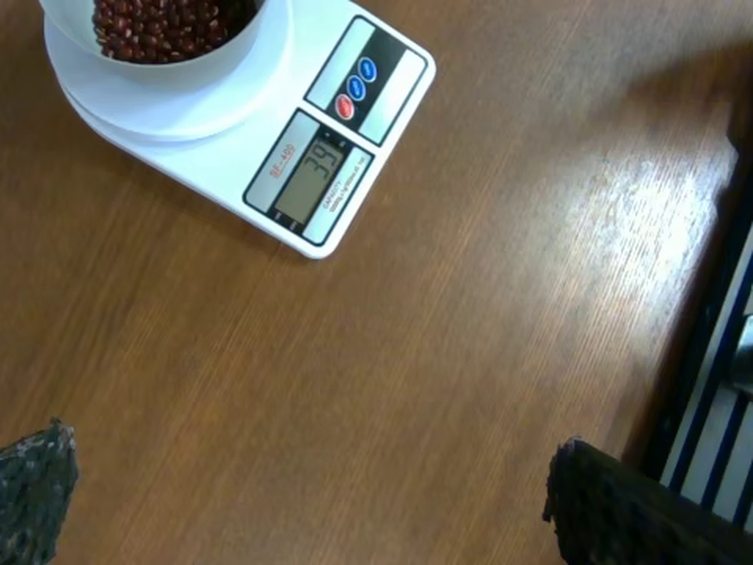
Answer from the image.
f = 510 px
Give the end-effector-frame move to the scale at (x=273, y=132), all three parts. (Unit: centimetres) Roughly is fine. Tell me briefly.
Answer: To get to the scale at (x=273, y=132): 3cm left, 2cm up and 24cm forward.
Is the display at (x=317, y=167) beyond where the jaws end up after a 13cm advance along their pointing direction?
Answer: yep
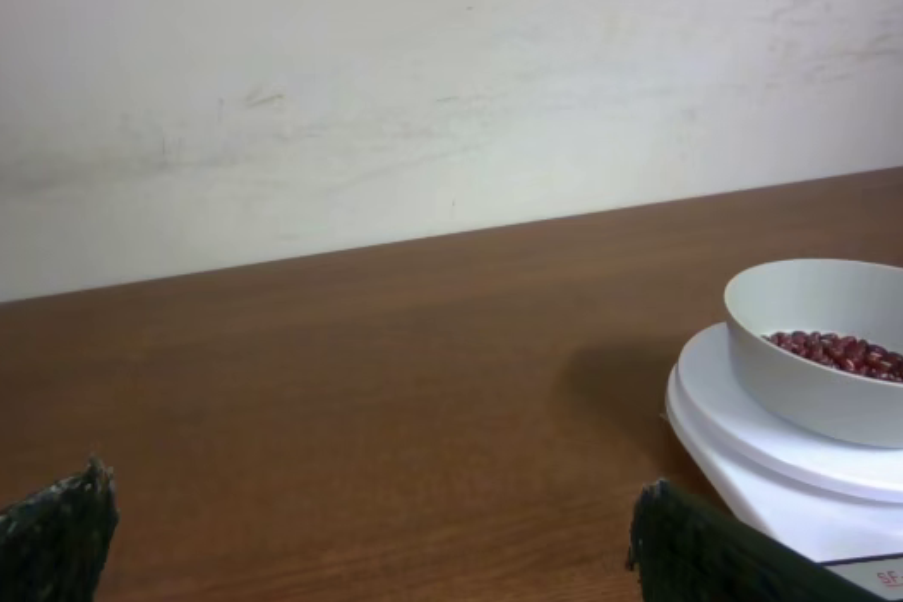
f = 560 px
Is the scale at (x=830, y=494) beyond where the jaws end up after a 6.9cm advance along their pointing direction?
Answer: yep
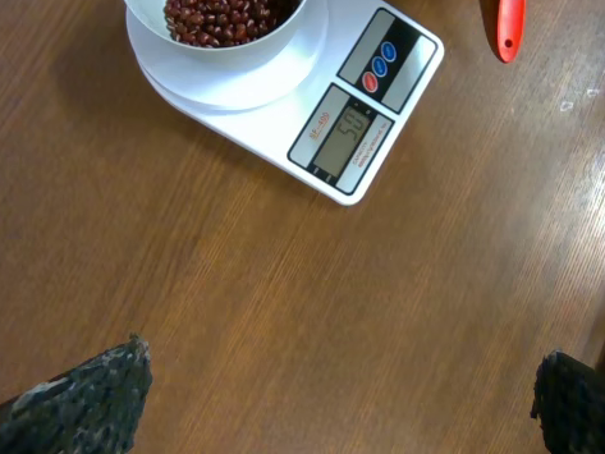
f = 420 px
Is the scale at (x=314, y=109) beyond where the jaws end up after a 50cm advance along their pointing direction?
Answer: nope
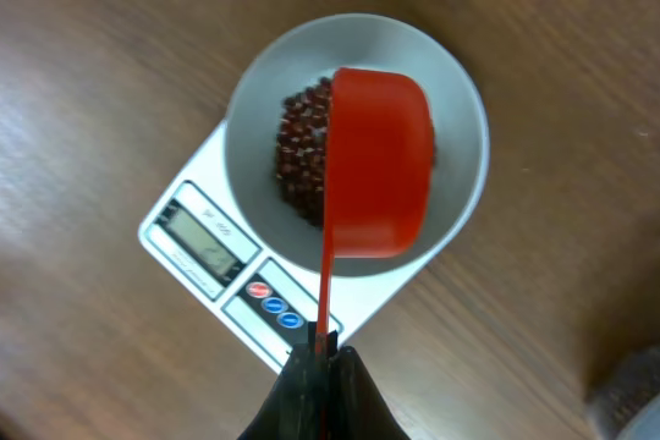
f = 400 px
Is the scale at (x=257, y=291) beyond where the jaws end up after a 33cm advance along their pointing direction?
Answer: nope
